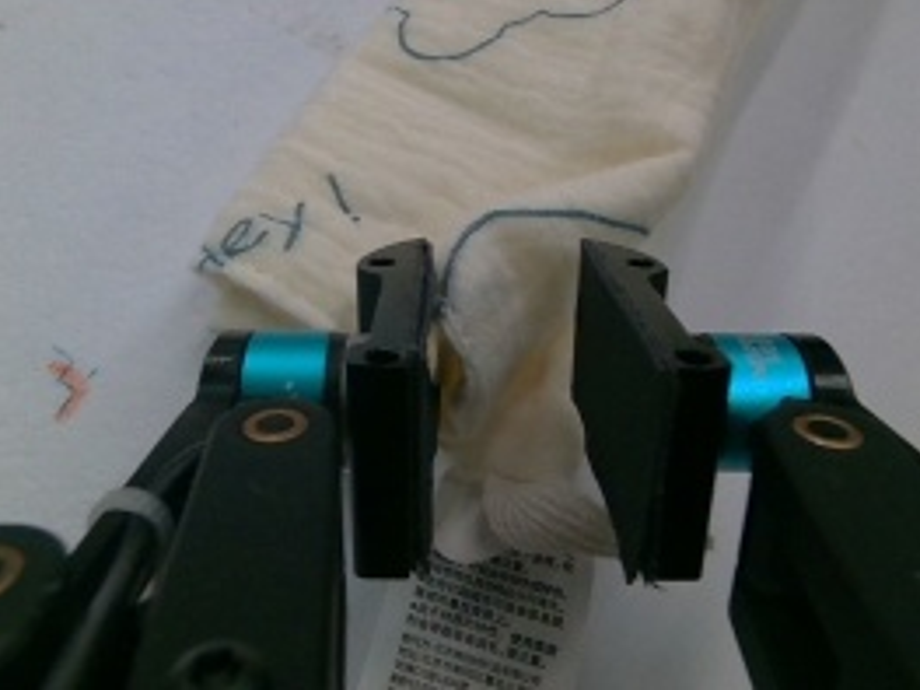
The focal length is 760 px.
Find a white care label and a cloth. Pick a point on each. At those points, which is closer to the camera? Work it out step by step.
White care label: pixel (477, 628), depth ≈ 10.7 cm
Cloth: pixel (498, 131), depth ≈ 14.1 cm
Comparison: 10.7 < 14.1
Answer: white care label
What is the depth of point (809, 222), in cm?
15.3
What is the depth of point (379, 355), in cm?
7.3
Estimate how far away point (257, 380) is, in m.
0.080
